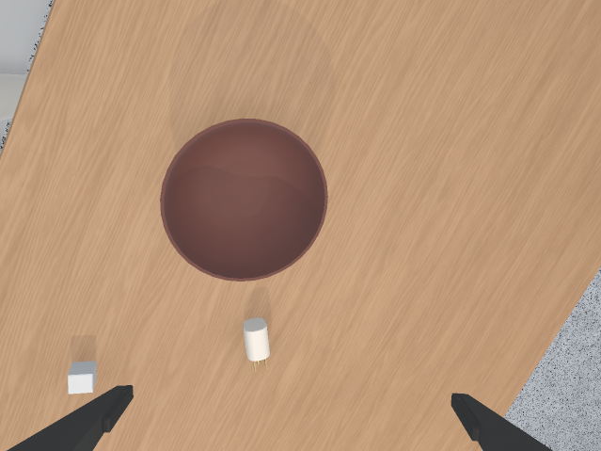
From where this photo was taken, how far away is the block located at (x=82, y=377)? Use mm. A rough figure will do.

403 millimetres

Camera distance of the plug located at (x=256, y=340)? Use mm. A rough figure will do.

441 millimetres

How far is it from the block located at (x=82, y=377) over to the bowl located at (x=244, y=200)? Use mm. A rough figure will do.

233 millimetres

